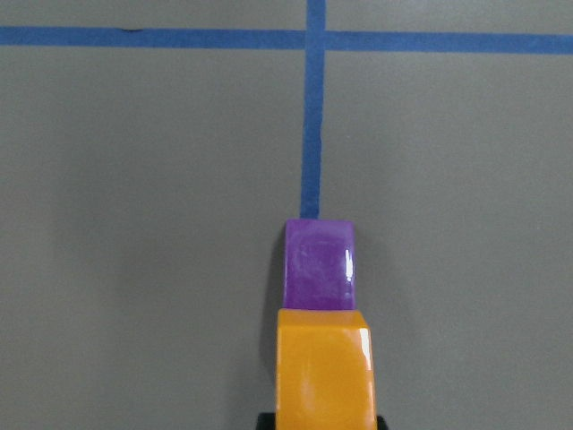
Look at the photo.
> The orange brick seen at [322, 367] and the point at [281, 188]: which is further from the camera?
point at [281, 188]
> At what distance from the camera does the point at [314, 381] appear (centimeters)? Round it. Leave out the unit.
14
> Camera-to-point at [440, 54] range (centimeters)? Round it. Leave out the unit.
21
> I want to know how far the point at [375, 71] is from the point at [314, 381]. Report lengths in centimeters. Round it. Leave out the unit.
15
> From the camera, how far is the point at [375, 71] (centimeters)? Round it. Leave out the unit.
21
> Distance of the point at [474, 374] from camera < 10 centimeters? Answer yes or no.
no
